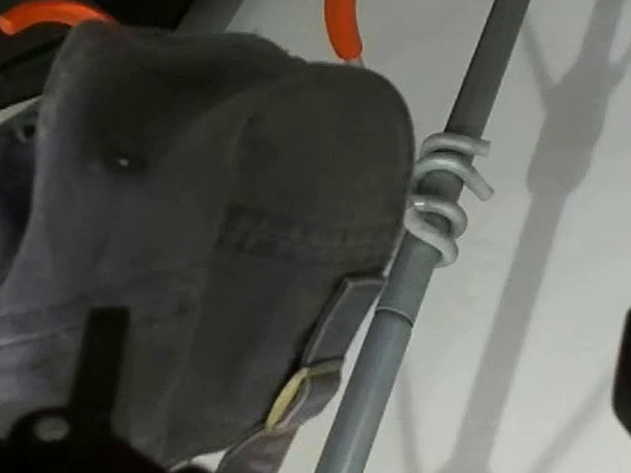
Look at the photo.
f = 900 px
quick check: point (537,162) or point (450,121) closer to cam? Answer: Point (450,121)
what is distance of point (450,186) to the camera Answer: 66.4 centimeters
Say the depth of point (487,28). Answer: 75.2 centimeters
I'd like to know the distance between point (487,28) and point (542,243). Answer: 18.3 centimeters
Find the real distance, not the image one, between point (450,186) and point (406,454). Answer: 21.6 centimeters
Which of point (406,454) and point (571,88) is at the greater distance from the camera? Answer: Point (571,88)
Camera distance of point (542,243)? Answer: 78.0 centimeters
